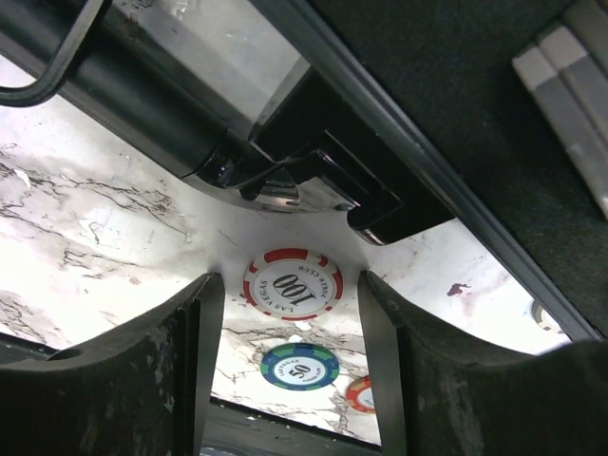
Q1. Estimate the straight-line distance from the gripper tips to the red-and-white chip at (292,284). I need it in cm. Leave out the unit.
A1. 0.3

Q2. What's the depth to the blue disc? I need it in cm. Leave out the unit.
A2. 18.6

